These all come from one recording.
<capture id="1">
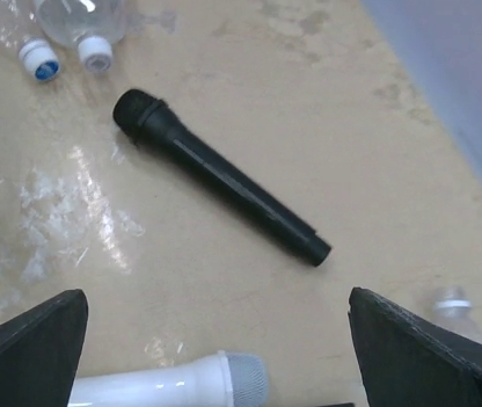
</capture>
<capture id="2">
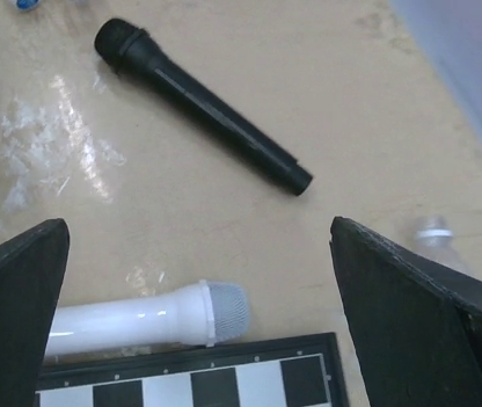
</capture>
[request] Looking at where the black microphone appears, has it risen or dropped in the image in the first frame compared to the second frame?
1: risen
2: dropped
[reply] 2
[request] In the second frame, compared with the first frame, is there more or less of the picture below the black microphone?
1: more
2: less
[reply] 1
